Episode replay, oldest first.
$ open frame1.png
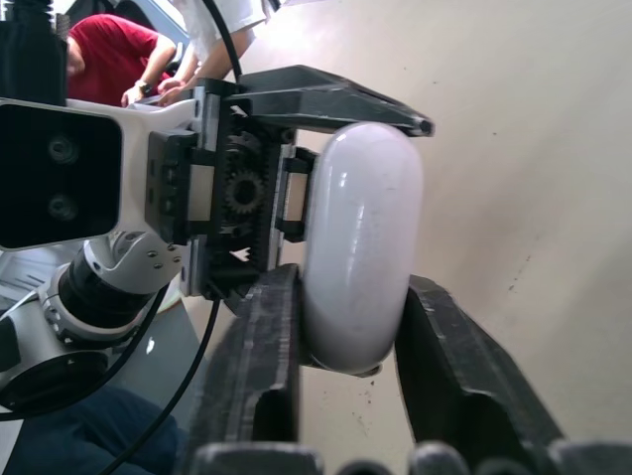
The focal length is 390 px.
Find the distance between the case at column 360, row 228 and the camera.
Approx. 0.073 m

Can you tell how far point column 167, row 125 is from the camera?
Approx. 0.145 m

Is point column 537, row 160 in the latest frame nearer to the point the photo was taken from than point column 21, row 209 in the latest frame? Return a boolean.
False

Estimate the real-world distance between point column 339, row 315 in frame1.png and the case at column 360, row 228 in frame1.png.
Approx. 0.017 m

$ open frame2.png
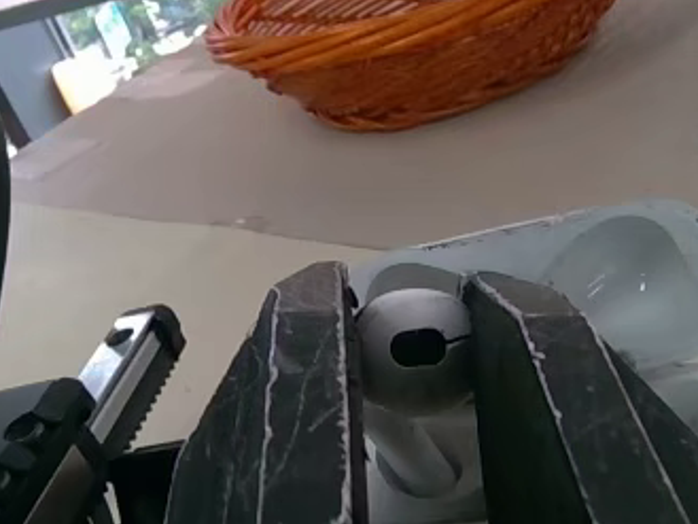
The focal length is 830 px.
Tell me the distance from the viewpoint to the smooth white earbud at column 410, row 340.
Approx. 0.094 m

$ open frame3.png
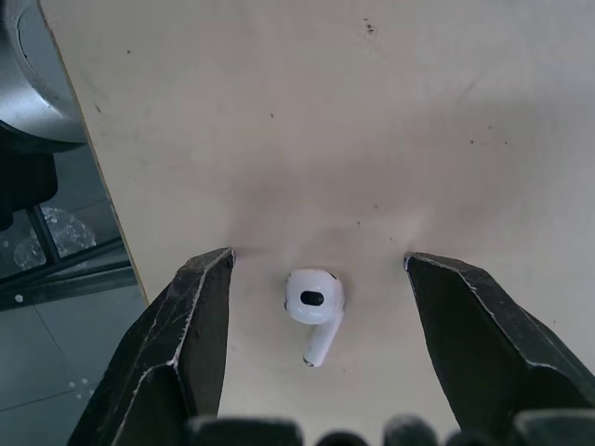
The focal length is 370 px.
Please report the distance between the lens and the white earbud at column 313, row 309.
Approx. 0.102 m

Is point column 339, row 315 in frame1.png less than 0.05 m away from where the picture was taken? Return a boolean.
False

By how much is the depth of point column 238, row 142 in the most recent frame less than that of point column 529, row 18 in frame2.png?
0.302 m

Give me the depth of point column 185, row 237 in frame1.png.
Approx. 0.133 m

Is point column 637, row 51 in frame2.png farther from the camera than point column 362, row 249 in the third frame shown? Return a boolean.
True

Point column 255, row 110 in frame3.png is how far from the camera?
Approx. 0.093 m

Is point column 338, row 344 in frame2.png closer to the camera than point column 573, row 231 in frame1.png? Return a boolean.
True

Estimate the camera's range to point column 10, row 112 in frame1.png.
Approx. 0.109 m

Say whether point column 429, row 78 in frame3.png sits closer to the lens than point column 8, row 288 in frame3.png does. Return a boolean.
True

